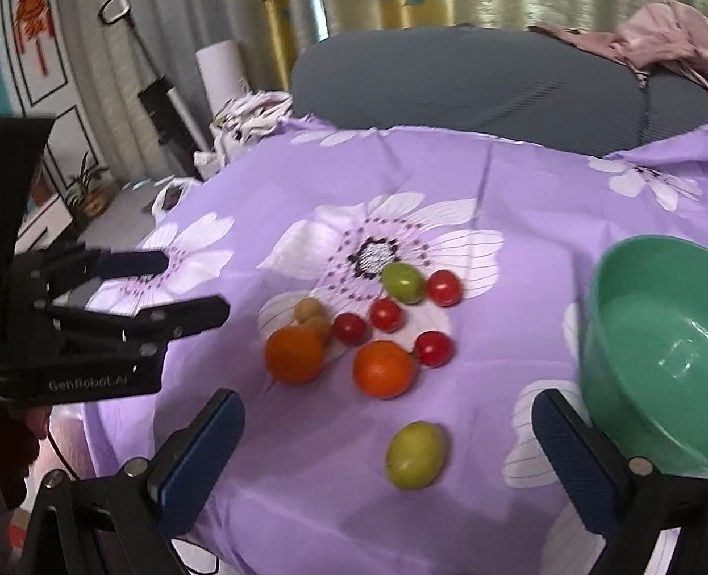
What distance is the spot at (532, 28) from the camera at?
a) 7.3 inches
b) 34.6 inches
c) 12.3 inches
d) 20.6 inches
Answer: d
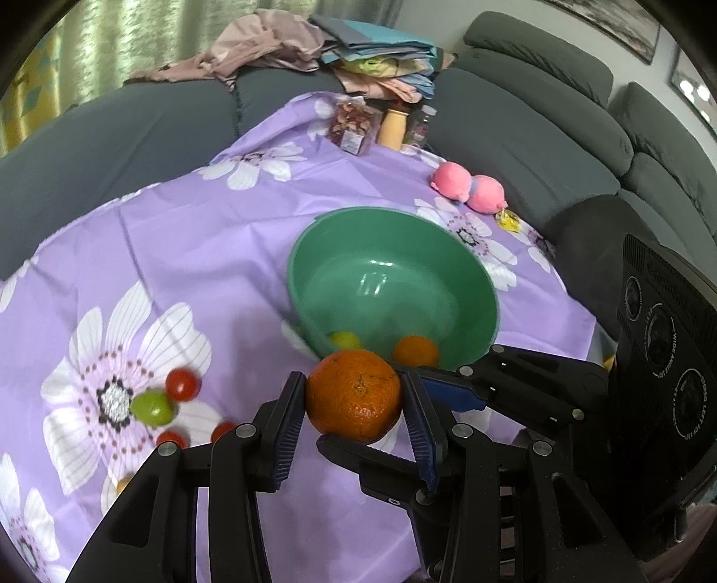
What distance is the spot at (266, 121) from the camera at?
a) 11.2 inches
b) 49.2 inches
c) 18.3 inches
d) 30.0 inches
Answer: c
